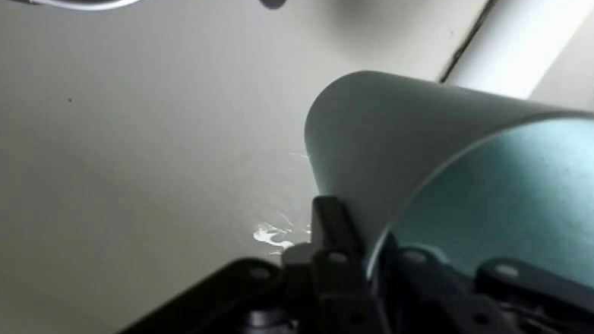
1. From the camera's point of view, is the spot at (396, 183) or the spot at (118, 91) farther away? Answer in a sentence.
I'd go with the spot at (118, 91).
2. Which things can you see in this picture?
A pale blue-green cup, black gripper parts, a white tube-like shape and a pale surface with a shiny white patch are in view.
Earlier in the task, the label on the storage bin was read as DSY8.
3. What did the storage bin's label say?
DSY8
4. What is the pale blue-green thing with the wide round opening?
It looks like a cup.
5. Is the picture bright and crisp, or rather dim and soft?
Rather dim and soft
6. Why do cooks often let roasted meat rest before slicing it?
Resting helps the meat hold on to more of its juices when it is cut.
